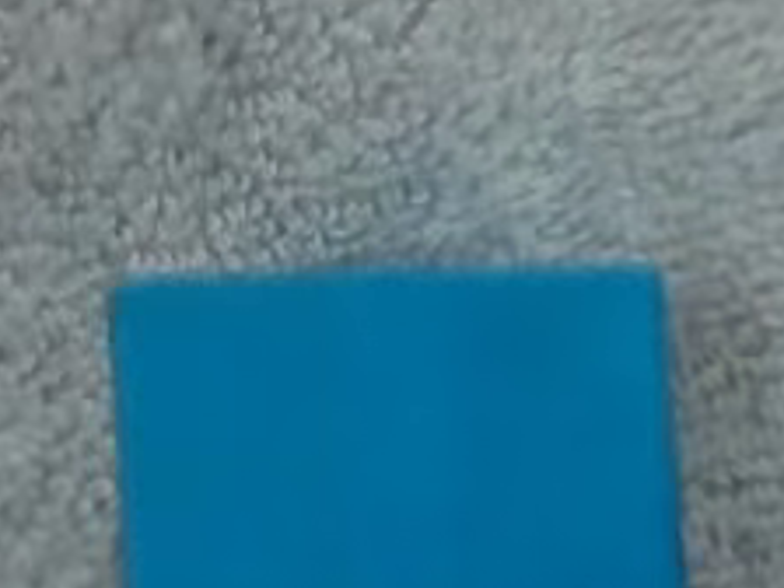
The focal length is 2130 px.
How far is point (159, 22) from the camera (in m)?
0.18
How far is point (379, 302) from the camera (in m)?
0.15
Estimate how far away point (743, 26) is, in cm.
19.0
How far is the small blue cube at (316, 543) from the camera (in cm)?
14.6
